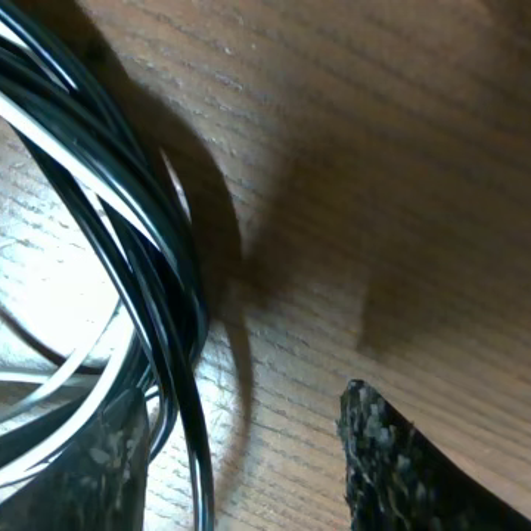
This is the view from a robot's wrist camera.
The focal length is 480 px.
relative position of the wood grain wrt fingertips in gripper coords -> 4.1 cm right, 5.1 cm up, 2.4 cm forward
